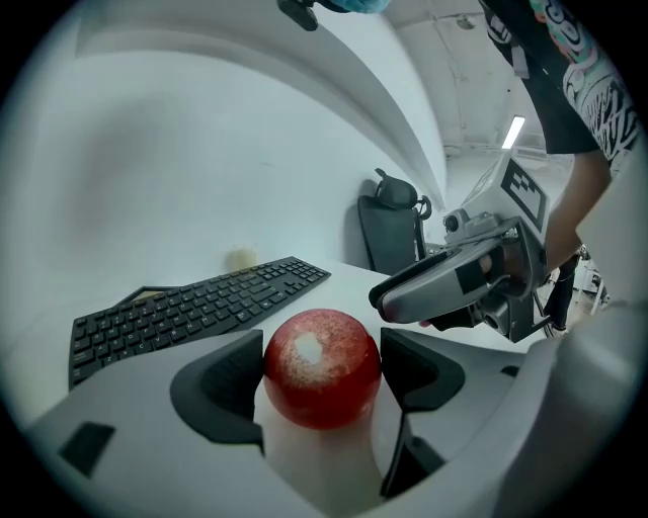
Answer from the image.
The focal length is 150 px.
> Distance of the point at (334, 351) from the lens? Tell me briefly.
From where the picture was taken, the point at (334, 351) is about 0.066m away.
> Distance of the point at (439, 211) from the lens? Tell me briefly.
From where the picture was taken, the point at (439, 211) is about 3.176m away.
> Distance of the point at (264, 178) from the lens? Tell me briefly.
From where the picture was taken, the point at (264, 178) is about 0.354m away.
> Distance of the point at (419, 169) from the lens? Tell me briefly.
From where the picture was taken, the point at (419, 169) is about 1.239m away.
> Distance of the point at (455, 201) from the lens? Tell me briefly.
From where the picture was taken, the point at (455, 201) is about 3.332m away.
> Distance of the point at (323, 117) from the lens? Tell me briefly.
From where the picture was taken, the point at (323, 117) is about 0.434m away.
> Find the depth of the point at (305, 252). Tell me briefly.
The camera sees the point at (305, 252) at a depth of 0.495m.
